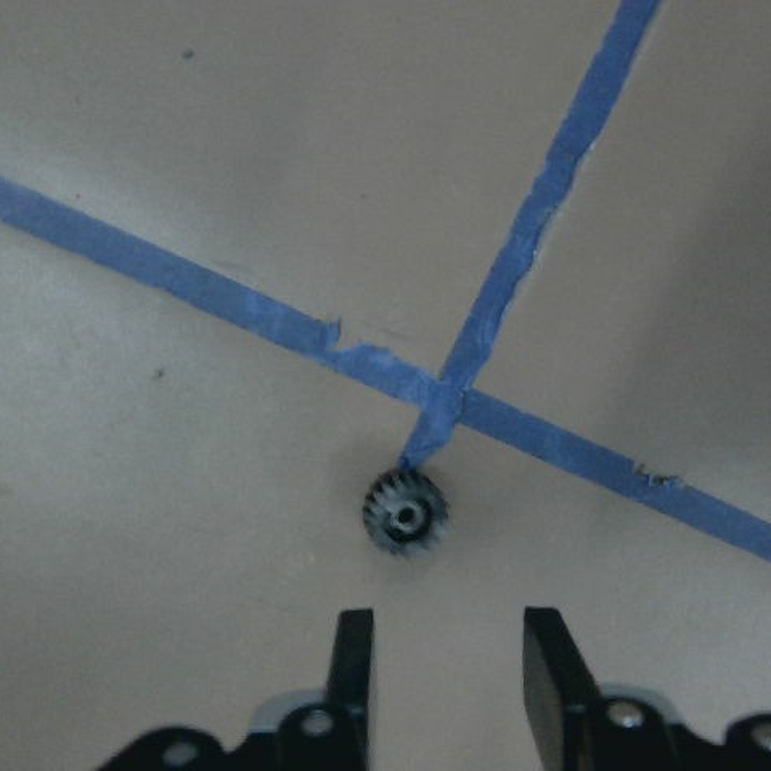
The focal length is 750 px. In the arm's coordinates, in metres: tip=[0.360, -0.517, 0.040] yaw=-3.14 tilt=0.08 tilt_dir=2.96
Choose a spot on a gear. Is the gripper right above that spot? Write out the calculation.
Gear: pixel (407, 506)
Spot straight below the gripper: (423, 573)
Offset right in the image ~ -0.005 m
Offset up in the image ~ 0.022 m
Image right, in the arm's axes = (cos(yaw), sin(yaw)) = (cos(-3.14), sin(-3.14)) = (-1.000, -0.002)
Image up, in the arm's axes = (-sin(yaw), cos(yaw)) = (0.002, -1.000)
Move = offset right * image right + offset up * image up = -0.005 * (-1.000, -0.002) + 0.022 * (0.002, -1.000) = (0.005, -0.022) m
New position = tip + move = (0.360, -0.517) + (0.005, -0.022) = (0.365, -0.539) m
Distance to move = sqrt(0.005**2 + (-0.022)**2) = 0.023 m
Lined up (within 0.02 m)? 0.023 >= 0.02, so no
